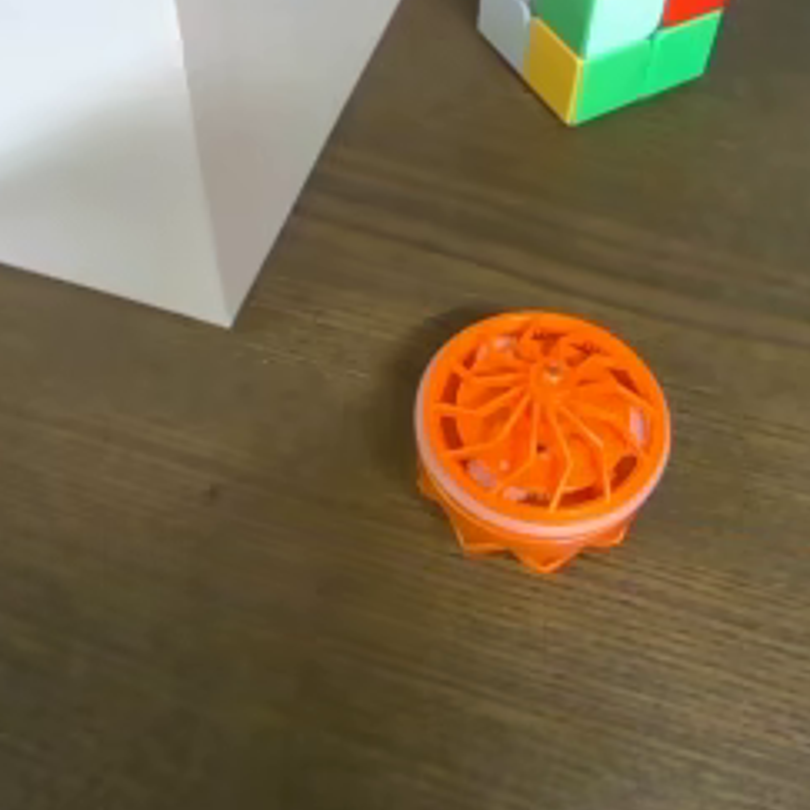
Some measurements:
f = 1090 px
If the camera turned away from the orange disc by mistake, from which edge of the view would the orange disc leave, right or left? right
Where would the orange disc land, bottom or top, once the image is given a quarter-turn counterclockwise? top
